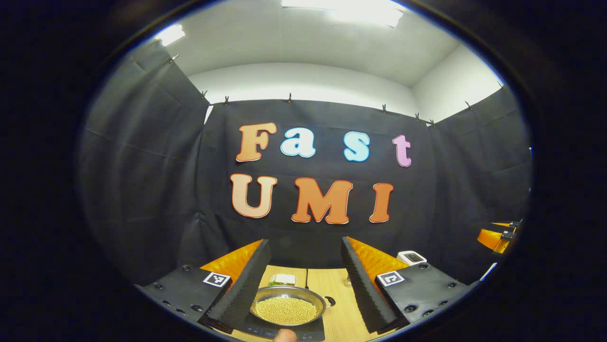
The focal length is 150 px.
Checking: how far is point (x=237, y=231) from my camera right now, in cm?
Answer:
91.6 centimetres
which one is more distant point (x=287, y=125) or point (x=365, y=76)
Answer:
point (x=365, y=76)
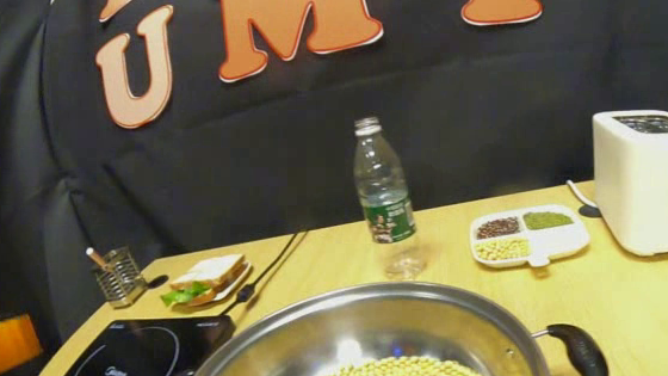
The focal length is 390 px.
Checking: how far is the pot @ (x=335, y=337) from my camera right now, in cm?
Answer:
33.4 centimetres
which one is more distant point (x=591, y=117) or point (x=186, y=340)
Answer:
point (x=591, y=117)
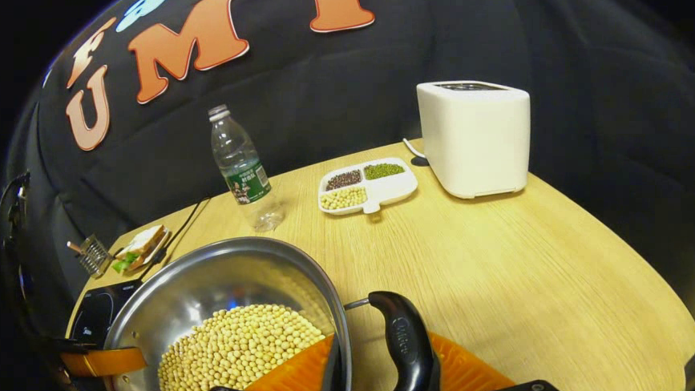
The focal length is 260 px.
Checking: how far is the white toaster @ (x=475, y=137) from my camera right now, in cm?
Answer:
26.8 centimetres
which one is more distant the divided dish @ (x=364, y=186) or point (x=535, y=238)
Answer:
the divided dish @ (x=364, y=186)
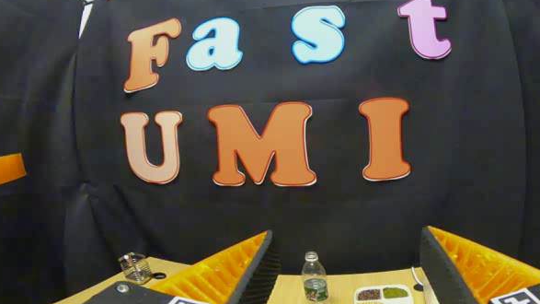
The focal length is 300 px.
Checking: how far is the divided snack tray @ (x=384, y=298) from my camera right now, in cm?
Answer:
70.5 centimetres
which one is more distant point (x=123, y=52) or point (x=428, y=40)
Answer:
point (x=123, y=52)
